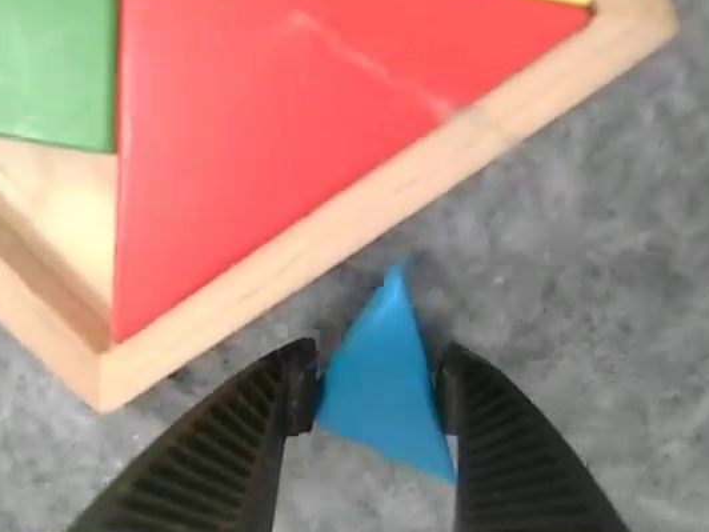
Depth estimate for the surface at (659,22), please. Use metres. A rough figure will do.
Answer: 0.09 m or so.
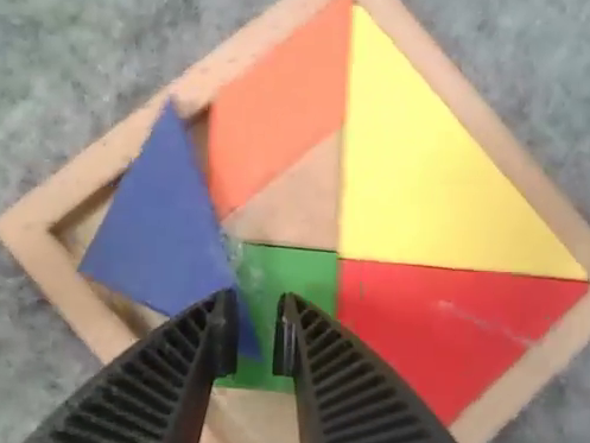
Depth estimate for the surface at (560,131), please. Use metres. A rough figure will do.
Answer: 0.16 m or so.
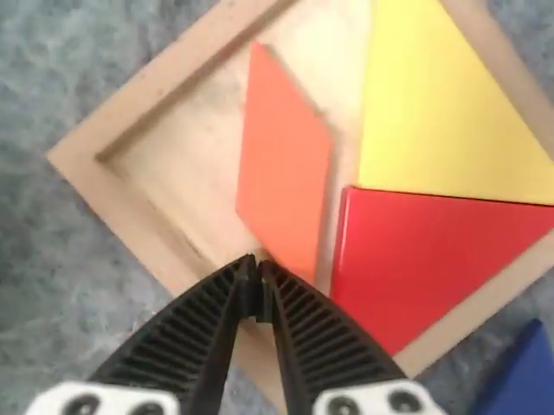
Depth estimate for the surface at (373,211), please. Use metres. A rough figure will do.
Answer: 0.12 m or so.
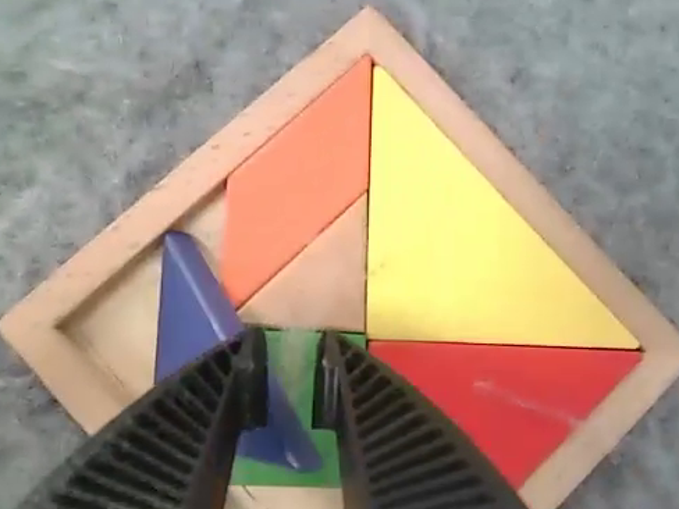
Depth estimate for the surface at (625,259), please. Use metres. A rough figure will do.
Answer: 0.17 m or so.
